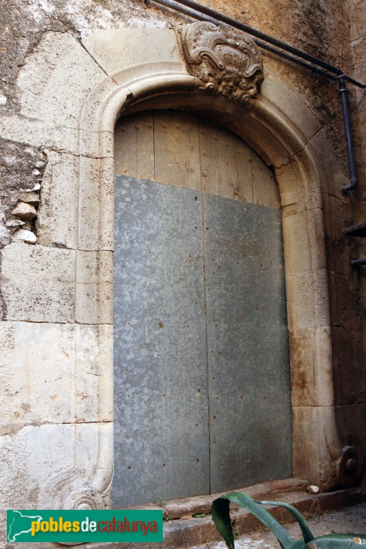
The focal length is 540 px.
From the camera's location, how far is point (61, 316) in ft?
8.75

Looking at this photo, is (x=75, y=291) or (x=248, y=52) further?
(x=248, y=52)

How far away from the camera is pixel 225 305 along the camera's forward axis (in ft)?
11.8

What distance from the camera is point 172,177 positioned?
11.5ft

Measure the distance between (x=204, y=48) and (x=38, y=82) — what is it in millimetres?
1140

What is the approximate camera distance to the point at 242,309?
12.1 ft

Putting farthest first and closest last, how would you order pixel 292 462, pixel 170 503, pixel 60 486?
pixel 292 462
pixel 170 503
pixel 60 486

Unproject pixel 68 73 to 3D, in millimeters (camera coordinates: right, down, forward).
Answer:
(-624, -1096, 2953)

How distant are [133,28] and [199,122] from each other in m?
0.80

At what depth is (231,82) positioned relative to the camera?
356cm

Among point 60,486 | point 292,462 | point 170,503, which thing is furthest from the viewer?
point 292,462

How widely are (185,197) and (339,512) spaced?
224 cm

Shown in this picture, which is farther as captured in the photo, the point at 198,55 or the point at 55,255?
the point at 198,55

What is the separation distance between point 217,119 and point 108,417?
87.6 inches

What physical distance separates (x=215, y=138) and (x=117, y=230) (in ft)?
3.69

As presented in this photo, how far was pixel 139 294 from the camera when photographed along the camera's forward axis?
3.21 meters

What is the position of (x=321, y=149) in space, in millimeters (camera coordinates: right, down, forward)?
(1024, -920, 4008)

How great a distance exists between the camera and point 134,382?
3.10 meters

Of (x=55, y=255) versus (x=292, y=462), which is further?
(x=292, y=462)

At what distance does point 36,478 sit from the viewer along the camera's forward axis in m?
2.48

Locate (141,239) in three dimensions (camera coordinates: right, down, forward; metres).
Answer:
(-0.25, -0.21, 3.29)

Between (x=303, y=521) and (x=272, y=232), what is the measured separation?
2610 mm

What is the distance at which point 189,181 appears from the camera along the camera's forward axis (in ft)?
11.8
